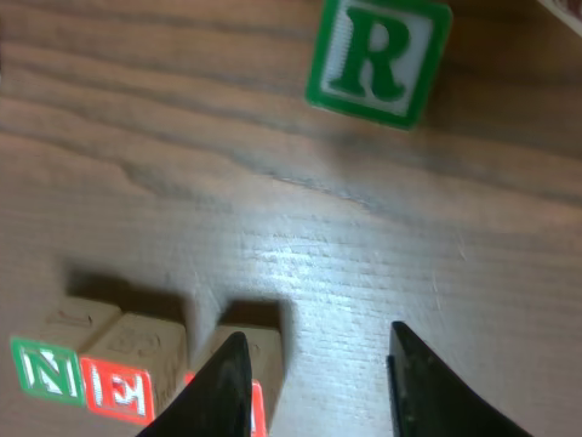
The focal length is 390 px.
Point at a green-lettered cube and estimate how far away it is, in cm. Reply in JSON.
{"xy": [382, 35], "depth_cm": 9.4}
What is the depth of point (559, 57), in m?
0.115
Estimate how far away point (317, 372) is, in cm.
17.2
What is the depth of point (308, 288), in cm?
15.7
